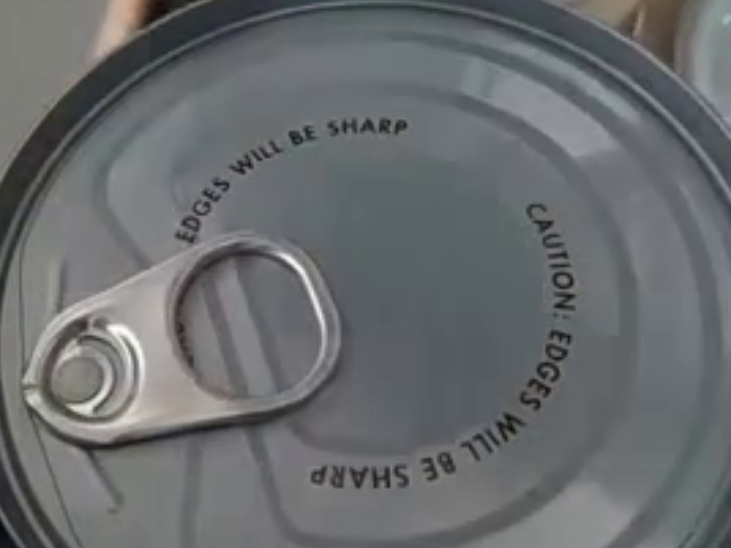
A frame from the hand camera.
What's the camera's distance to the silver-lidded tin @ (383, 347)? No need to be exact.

9 centimetres

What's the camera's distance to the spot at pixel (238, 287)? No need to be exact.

9 centimetres

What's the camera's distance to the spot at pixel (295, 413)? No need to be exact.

8 centimetres

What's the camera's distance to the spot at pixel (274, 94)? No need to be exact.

9 centimetres

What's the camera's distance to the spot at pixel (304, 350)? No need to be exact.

9 centimetres

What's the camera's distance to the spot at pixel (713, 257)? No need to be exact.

9 centimetres

